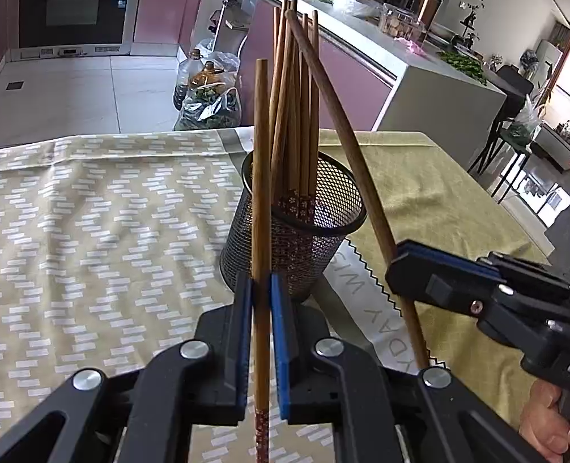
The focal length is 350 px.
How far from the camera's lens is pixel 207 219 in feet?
1.024

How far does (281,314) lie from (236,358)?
0.067 ft

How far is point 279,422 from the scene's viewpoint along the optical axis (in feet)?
0.689

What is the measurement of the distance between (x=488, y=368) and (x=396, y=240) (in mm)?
178

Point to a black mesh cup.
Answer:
[290,244]

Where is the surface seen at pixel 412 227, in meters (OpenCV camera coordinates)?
(0.155, -0.003, 0.404)

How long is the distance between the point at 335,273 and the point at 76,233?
0.229 meters

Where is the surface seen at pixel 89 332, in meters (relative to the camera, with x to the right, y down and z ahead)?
(-0.131, 0.073, 0.205)

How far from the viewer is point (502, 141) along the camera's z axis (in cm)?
218.2

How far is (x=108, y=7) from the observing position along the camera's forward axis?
67.02 inches

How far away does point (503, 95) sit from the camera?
0.994 meters

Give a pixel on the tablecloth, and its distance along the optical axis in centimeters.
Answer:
(86, 233), 25.5 centimeters

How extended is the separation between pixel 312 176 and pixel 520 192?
4.382m

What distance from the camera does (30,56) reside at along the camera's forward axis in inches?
64.92

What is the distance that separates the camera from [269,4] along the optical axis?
1.132 metres

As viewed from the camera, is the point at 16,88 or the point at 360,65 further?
the point at 16,88

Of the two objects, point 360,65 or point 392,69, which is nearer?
point 392,69

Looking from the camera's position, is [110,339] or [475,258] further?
[475,258]

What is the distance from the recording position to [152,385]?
0.222 feet

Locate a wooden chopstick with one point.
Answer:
[261, 165]
